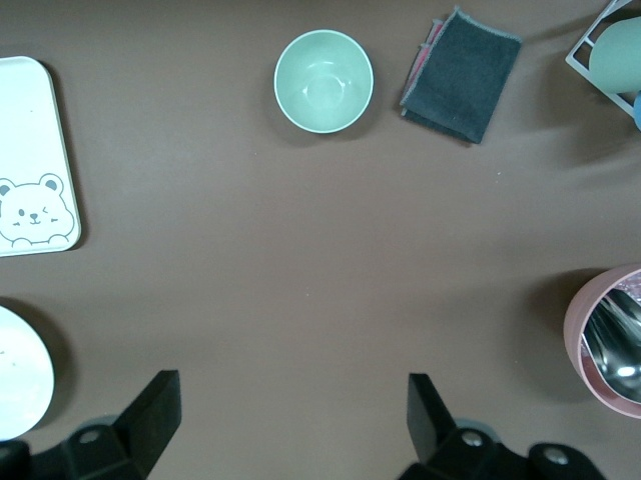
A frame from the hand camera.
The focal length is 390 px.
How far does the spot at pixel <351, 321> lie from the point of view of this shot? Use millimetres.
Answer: 568 millimetres
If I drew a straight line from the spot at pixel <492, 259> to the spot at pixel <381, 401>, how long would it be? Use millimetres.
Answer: 267 millimetres
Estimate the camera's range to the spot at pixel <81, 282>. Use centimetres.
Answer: 57.5 centimetres
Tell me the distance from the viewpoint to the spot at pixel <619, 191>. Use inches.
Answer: 20.8 inches
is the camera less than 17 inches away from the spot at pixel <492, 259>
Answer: no
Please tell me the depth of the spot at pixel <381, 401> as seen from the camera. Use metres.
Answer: 0.584 metres
